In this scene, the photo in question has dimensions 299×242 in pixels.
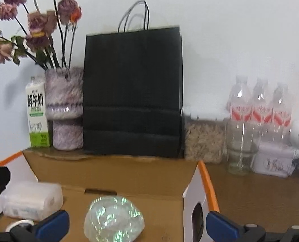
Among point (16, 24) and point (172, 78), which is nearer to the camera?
point (172, 78)

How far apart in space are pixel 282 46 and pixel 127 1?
478 millimetres

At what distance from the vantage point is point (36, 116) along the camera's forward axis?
0.603m

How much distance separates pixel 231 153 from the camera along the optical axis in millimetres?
460

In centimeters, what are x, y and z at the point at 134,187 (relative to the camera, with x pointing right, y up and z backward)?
(-2.5, -10.9, -33.4)

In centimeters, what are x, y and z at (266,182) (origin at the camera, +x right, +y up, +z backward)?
(26.0, -12.3, -39.5)

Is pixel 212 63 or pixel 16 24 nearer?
pixel 212 63

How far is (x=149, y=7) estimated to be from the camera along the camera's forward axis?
57.1 cm

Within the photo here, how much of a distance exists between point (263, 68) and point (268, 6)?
0.205m

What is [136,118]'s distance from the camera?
51.6cm

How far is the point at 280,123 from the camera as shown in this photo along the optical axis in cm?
49.3

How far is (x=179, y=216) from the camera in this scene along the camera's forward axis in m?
0.280

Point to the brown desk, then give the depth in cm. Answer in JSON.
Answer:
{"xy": [265, 199], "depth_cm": 32.9}

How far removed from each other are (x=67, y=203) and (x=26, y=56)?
463 mm

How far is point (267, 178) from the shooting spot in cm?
41.4

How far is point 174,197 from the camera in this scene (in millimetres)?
329

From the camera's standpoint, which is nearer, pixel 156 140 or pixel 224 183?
pixel 224 183

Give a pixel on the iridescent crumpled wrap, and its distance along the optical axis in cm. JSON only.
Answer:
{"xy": [114, 224], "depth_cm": 19.2}

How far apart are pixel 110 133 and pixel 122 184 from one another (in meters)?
0.221
